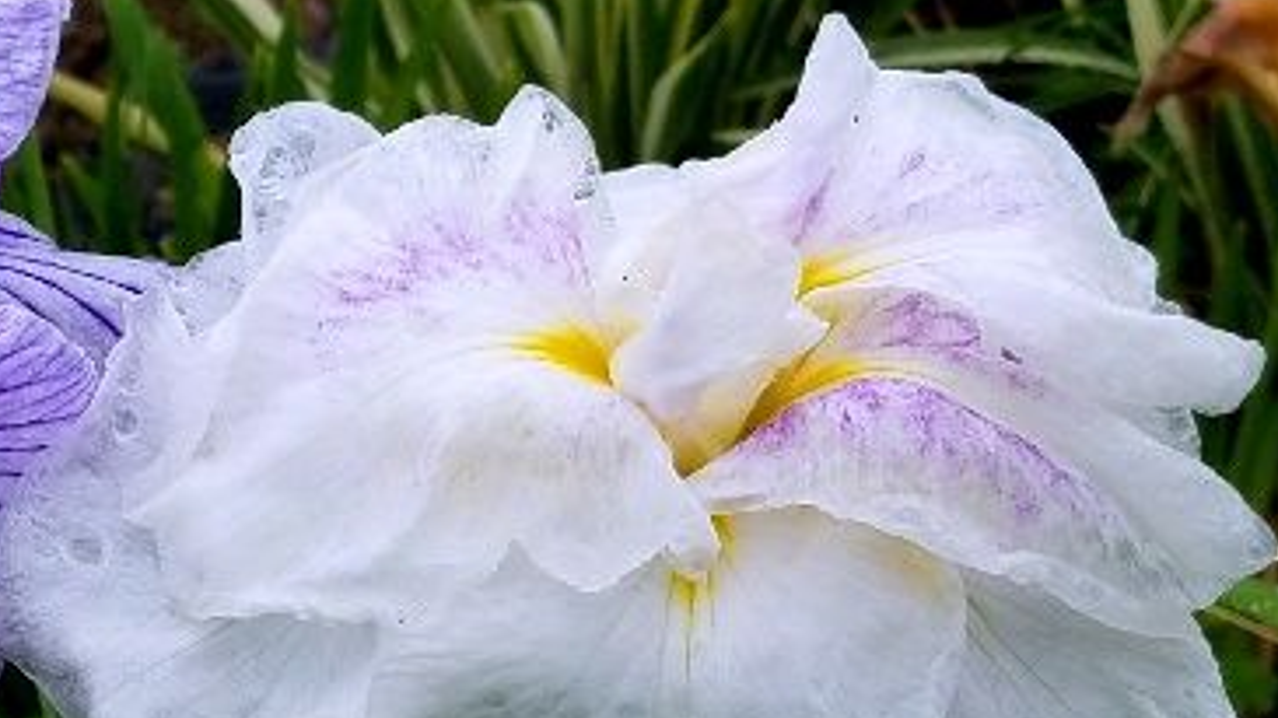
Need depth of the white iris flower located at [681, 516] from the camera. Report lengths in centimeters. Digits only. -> 48.3
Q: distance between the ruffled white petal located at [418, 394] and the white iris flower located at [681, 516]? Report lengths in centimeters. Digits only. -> 4.1
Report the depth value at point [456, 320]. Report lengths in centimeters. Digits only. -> 51.0
